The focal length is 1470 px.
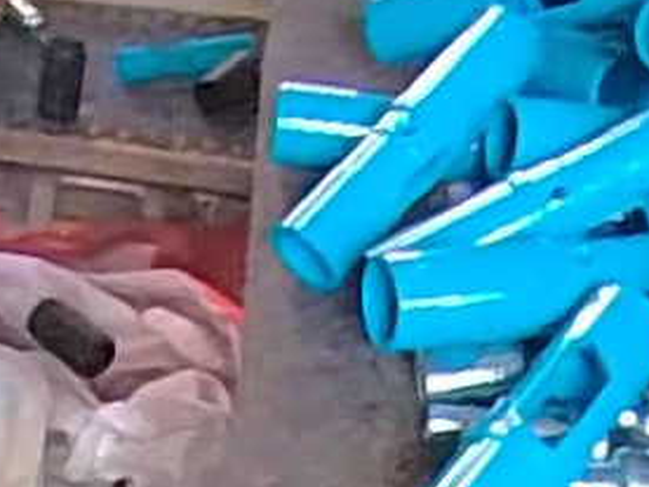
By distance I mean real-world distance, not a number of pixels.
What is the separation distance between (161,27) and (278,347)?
929mm

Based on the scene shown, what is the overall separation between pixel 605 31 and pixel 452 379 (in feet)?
0.519

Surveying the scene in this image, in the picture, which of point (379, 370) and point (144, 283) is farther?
point (144, 283)

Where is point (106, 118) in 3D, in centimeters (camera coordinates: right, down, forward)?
(-18.6, -10.7, 125.9)

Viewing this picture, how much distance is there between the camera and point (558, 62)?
54.9 centimetres

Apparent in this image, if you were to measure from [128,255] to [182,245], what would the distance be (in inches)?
7.13

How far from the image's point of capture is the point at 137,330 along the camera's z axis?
1059 mm

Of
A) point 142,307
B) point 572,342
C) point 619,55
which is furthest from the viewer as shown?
point 142,307

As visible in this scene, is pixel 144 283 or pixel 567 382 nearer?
pixel 567 382

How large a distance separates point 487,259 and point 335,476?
0.089m

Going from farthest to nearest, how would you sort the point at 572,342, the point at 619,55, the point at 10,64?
the point at 10,64, the point at 619,55, the point at 572,342

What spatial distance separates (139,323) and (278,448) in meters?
0.615

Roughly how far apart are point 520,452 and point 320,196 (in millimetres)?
135

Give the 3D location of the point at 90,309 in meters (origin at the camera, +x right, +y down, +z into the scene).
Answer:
(-0.173, 0.049, 1.082)

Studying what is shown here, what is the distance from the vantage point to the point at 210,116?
1251 mm

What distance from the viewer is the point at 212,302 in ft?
3.470

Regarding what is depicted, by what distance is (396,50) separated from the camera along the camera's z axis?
0.593m

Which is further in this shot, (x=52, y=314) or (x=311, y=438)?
(x=52, y=314)

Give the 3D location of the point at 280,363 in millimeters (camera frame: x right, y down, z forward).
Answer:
(-14, 40, 490)

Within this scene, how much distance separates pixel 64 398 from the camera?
3.284ft

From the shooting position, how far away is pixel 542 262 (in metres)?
0.473

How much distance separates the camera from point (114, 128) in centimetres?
124.4

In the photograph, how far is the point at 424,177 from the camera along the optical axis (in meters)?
0.526
